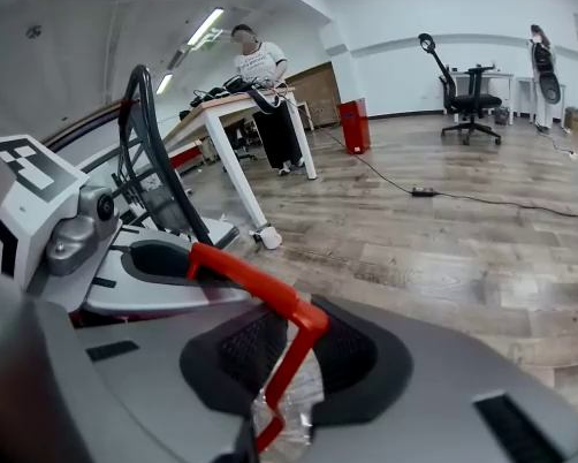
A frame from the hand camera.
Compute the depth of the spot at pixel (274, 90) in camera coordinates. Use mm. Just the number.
872

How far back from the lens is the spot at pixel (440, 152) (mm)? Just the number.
1135

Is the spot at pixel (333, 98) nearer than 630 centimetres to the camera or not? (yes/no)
Yes.

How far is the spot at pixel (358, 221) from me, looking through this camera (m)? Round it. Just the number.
0.87

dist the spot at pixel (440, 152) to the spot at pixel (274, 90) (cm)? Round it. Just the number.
150

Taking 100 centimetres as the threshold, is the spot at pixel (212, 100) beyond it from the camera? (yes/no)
No.

